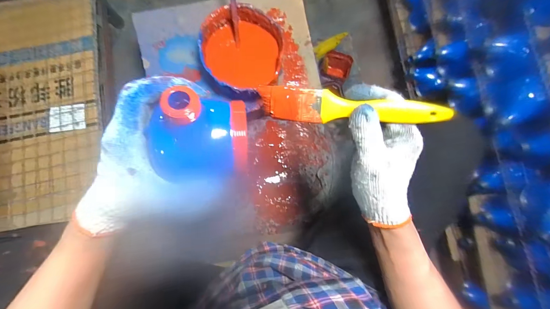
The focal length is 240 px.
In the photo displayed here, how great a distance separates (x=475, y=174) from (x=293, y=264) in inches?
18.14

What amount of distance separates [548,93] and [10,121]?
1.184m

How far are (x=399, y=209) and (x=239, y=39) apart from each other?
0.432m

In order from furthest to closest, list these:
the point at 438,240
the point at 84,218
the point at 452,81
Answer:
the point at 438,240
the point at 452,81
the point at 84,218

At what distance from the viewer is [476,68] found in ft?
1.654

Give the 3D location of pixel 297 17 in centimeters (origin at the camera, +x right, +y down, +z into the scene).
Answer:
(5.1, -31.4, 55.1)

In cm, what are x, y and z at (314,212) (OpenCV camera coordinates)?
(11.7, 17.1, 71.7)

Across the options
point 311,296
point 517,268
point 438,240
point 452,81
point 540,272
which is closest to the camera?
point 311,296

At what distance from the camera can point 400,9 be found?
2.357ft

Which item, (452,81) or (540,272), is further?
(452,81)

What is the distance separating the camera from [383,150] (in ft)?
0.777

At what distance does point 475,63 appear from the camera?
507 mm

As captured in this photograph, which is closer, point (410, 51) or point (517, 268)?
point (517, 268)

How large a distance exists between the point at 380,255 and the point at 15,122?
0.917 meters

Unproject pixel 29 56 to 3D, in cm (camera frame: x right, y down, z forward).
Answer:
(-67.4, -27.0, 66.2)

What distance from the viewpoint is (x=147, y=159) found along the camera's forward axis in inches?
8.22

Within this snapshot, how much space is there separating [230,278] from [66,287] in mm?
196

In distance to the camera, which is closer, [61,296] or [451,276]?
[61,296]

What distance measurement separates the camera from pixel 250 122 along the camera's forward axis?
0.752m

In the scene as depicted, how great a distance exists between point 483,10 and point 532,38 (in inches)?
5.71

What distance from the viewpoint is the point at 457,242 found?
0.593m

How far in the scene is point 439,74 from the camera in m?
0.613

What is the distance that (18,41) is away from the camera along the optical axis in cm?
66.2
